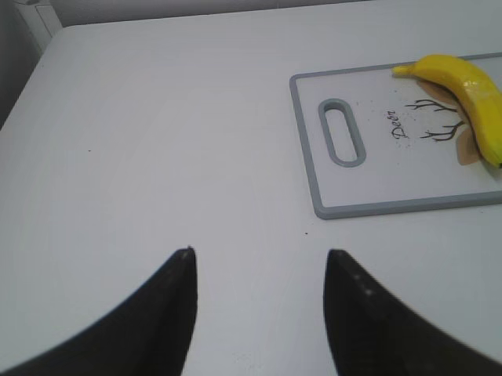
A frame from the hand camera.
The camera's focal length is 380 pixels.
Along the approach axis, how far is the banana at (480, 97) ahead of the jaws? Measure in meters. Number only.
0.332
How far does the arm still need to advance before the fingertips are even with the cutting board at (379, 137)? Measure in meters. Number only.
0.331
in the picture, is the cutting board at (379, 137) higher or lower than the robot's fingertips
higher
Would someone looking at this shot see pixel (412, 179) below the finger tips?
no
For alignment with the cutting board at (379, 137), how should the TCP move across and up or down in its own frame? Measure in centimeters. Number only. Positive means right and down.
[14.1, 4.1]
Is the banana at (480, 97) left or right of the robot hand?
right
